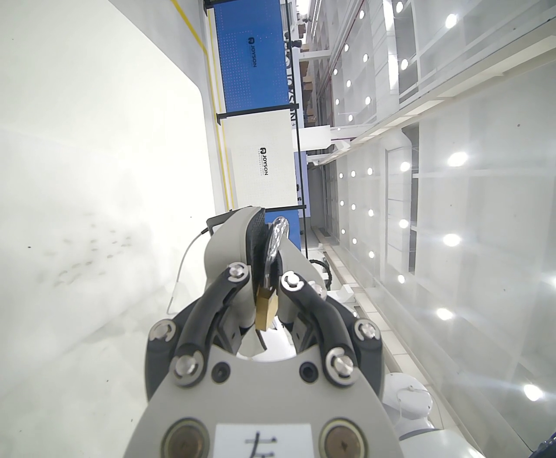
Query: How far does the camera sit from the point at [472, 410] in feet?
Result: 12.6
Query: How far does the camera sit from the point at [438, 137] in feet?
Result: 15.4
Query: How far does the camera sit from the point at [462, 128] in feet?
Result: 13.5
